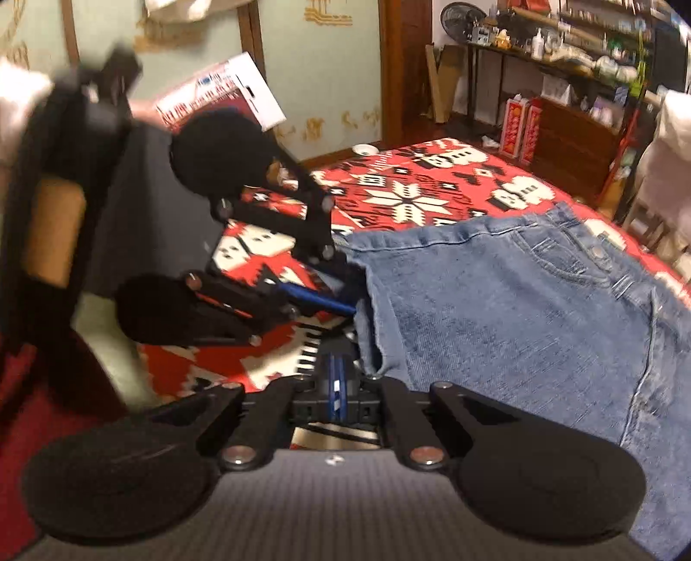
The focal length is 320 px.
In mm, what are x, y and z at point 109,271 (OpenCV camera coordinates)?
(-103, -5, 122)

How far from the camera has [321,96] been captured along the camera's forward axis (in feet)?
4.489

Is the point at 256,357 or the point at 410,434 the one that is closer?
the point at 410,434

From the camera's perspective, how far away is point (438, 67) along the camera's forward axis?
2.067 metres

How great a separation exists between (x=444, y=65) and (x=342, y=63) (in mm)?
1304

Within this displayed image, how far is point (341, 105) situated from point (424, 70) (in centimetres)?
123.9

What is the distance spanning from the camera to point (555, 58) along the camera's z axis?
42.49 inches

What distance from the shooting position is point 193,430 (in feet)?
0.209

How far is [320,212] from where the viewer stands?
0.546ft

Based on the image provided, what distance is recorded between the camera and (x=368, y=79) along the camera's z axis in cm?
142.9

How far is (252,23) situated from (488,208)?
4.102 feet

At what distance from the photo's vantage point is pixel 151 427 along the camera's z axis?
6.0cm

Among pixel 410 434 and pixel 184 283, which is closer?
pixel 410 434

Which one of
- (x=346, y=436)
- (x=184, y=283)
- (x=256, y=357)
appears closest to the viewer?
(x=184, y=283)

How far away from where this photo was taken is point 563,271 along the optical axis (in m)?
0.238

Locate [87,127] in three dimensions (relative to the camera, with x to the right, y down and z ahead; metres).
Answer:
(-0.064, -0.041, 0.058)

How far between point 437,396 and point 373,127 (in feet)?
5.912

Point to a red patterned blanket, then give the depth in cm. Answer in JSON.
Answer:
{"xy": [410, 194], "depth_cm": 36.2}
